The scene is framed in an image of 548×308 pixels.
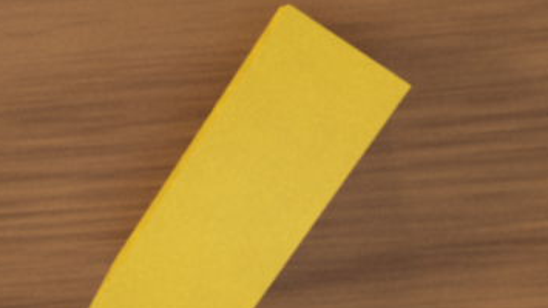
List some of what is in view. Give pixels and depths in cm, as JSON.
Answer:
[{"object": "block", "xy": [244, 194], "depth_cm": 26.3}]

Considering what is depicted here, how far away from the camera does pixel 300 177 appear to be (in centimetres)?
26.3

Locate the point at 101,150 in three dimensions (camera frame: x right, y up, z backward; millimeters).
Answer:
(-95, 2, -325)

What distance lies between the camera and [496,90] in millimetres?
328

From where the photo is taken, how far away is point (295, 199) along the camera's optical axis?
0.27 m

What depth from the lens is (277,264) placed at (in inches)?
10.66

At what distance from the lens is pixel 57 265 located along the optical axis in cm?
33.9

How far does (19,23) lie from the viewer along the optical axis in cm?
30.8

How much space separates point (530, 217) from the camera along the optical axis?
0.34m

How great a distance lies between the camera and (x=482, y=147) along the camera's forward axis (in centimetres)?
33.5

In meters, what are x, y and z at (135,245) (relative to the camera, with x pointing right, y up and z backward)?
(-0.062, -0.041, -0.266)
